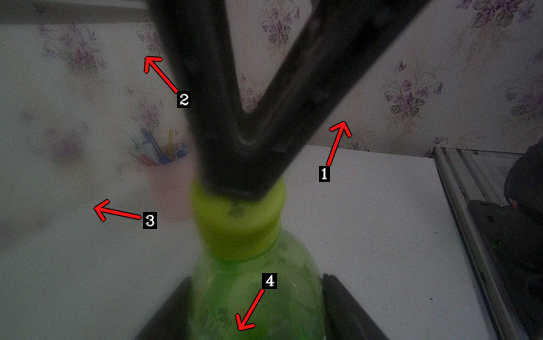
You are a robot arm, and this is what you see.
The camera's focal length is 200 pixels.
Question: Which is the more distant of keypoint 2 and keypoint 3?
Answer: keypoint 2

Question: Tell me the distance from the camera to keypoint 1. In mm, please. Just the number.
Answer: 622

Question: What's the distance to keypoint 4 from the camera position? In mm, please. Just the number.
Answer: 72

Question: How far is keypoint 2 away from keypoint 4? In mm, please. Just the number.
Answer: 721

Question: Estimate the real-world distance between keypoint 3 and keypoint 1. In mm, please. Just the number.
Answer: 665

